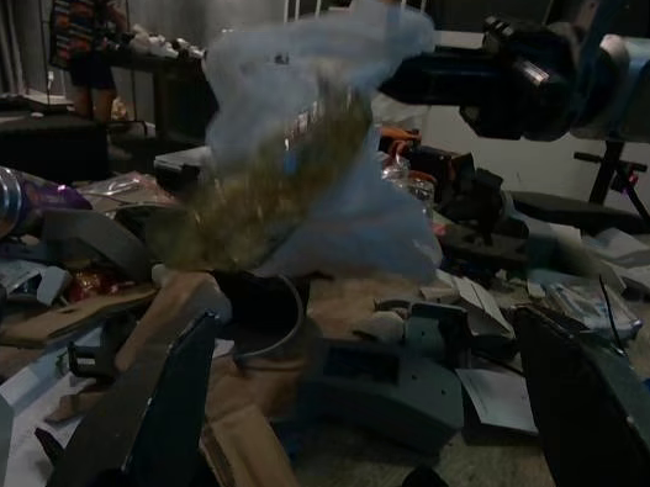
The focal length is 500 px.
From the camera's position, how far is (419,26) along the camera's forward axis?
0.855ft

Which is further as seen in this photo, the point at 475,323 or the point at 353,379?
the point at 475,323

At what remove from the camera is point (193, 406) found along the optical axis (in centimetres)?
8.9

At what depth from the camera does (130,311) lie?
371 millimetres

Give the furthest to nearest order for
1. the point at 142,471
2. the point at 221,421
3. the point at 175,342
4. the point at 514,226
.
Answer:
1. the point at 514,226
2. the point at 221,421
3. the point at 175,342
4. the point at 142,471

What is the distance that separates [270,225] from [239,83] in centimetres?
7.6

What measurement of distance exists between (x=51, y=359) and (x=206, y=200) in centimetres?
16.5

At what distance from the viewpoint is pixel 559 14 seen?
285 mm

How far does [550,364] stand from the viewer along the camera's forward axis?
0.09 metres

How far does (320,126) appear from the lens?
23.3 cm

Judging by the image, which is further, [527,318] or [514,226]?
[514,226]

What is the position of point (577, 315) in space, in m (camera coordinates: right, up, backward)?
(0.230, -0.065, -0.449)

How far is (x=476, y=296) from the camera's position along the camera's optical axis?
0.44 meters

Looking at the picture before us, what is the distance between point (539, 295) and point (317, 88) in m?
0.36

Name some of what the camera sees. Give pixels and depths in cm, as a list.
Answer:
- lifted bag [323, 173]: 23.9 cm

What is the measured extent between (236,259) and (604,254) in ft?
1.79

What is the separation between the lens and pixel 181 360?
0.09m

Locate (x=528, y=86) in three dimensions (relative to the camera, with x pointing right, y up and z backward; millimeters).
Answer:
(110, 84, -269)
